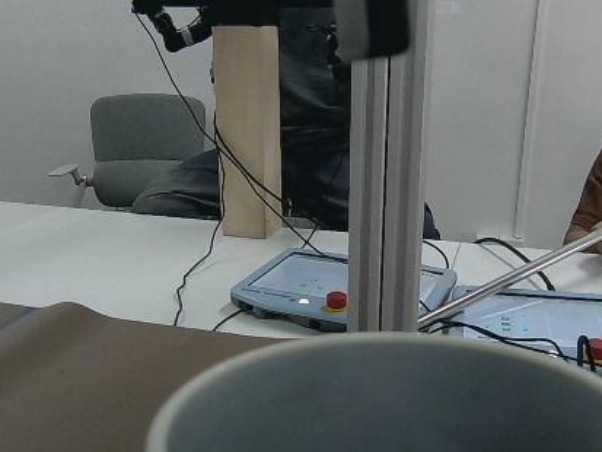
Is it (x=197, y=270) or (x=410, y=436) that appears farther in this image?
(x=197, y=270)

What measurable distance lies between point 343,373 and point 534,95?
2354 mm

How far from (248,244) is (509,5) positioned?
4.830ft

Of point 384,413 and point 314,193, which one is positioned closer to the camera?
point 384,413

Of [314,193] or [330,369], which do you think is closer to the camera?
[330,369]

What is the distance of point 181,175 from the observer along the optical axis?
5.122 feet

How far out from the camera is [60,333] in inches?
27.19

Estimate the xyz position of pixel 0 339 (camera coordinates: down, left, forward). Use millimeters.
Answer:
(113, 298, 681)

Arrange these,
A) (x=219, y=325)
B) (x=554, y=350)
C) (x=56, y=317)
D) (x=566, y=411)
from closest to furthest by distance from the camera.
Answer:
1. (x=566, y=411)
2. (x=56, y=317)
3. (x=554, y=350)
4. (x=219, y=325)

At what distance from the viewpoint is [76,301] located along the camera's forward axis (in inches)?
41.25

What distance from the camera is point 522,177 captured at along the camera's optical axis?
7.852ft

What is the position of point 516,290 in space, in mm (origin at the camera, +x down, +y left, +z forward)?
(96, -319, 981)

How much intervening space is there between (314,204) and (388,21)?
1.45m

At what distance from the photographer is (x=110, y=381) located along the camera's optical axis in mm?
603

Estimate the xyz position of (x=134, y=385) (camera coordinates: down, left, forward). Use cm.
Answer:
(14.0, 14.6, 59.4)

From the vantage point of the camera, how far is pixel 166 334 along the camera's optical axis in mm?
691

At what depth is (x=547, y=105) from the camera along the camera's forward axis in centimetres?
231.2

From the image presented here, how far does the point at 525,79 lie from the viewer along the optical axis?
2.31m

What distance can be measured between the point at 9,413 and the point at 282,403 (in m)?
0.49

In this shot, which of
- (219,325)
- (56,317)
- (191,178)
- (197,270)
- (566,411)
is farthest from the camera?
(191,178)

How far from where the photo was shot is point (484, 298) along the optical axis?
0.96 meters

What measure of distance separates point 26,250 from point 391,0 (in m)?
1.29

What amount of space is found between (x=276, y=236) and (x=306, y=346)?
1.19m
